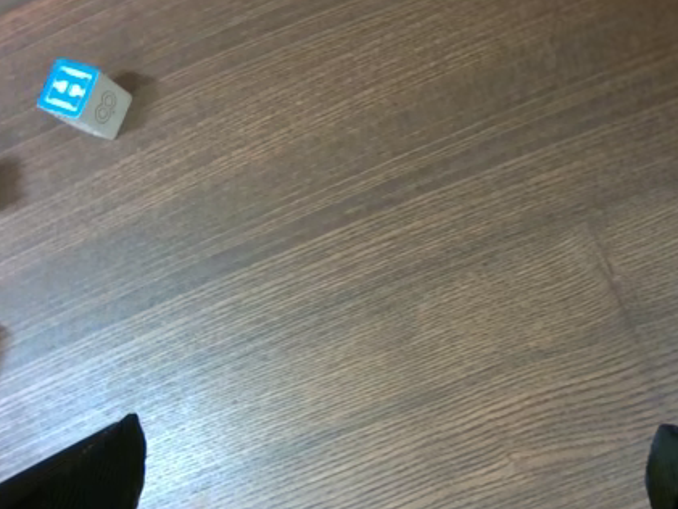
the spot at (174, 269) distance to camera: 302mm
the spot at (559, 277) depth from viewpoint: 247mm
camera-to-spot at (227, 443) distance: 273mm
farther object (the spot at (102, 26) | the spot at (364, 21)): the spot at (102, 26)
